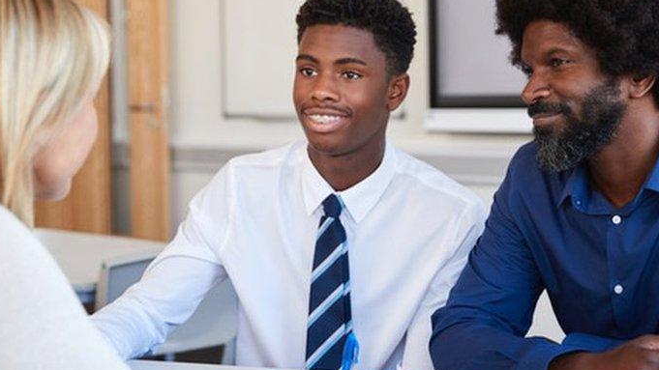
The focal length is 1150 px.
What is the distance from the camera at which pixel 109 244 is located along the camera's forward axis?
3637 millimetres

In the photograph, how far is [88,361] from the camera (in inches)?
42.5

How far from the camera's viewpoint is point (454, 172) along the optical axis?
14.9 ft

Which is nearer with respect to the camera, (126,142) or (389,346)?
(389,346)

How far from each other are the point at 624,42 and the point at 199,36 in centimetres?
401

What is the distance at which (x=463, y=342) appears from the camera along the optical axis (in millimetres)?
1736

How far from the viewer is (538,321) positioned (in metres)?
4.01

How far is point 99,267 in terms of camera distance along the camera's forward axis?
3232mm

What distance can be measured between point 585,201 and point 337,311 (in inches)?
19.7

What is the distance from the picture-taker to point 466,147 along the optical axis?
14.9 feet

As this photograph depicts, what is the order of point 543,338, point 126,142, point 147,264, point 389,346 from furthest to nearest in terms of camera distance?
point 126,142, point 147,264, point 389,346, point 543,338

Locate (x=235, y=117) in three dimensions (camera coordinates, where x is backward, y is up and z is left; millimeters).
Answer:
(-5514, 324, 449)

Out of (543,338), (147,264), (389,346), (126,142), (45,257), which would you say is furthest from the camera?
(126,142)

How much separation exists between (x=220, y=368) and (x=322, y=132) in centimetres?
57

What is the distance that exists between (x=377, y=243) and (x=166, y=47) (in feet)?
12.0

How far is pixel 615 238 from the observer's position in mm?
1787

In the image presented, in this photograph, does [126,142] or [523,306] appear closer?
[523,306]

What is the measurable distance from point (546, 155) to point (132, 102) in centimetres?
419

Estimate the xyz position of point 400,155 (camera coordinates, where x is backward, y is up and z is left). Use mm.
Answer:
(-2303, 60, -141)

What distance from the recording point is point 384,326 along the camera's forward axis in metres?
2.13

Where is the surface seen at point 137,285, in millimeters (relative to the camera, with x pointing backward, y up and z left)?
(-2111, -185, 352)

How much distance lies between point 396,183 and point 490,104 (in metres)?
2.32

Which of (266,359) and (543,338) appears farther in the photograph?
(266,359)
